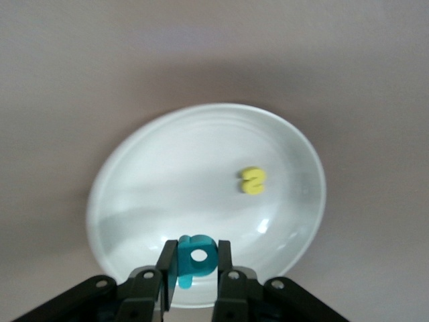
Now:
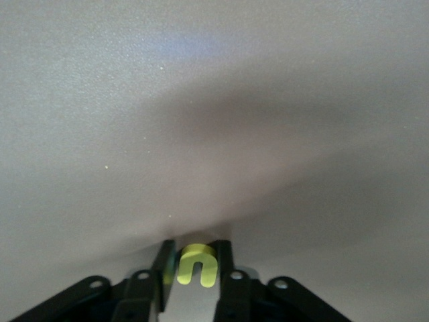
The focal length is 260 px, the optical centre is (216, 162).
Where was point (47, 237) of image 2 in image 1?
out of view
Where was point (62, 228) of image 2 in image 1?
out of view
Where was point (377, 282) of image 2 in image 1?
out of view
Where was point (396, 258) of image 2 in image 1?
out of view
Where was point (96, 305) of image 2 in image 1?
on the gripper
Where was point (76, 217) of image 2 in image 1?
out of view
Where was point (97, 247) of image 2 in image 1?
out of view
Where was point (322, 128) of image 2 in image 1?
out of view
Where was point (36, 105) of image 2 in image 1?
out of view
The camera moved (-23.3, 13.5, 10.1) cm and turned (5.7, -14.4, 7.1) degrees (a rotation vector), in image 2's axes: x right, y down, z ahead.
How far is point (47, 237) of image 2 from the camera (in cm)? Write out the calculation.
In image 1: out of view, so can't triangulate
Depth ≈ 15.5 cm
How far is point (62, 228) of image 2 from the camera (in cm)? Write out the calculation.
In image 1: out of view, so can't triangulate
Depth ≈ 15.3 cm
